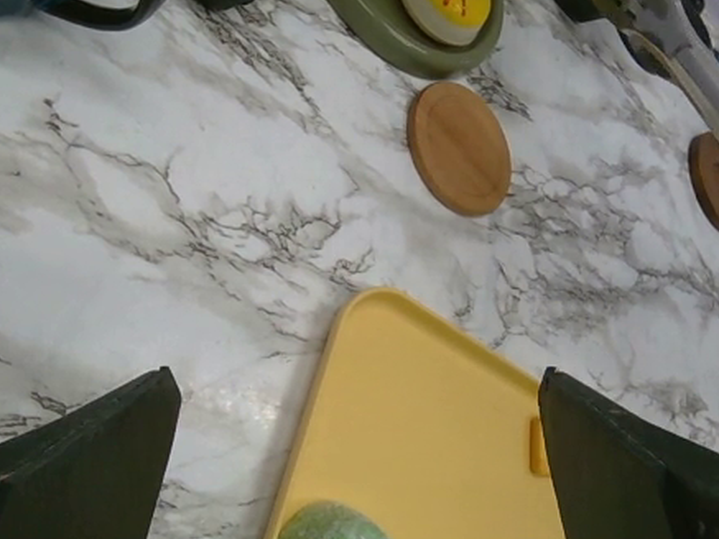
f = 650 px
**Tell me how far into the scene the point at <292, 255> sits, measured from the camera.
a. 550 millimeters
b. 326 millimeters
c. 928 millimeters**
b

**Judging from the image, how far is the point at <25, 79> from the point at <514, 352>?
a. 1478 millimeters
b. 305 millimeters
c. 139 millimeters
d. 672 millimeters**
b

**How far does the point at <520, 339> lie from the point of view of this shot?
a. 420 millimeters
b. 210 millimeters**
a

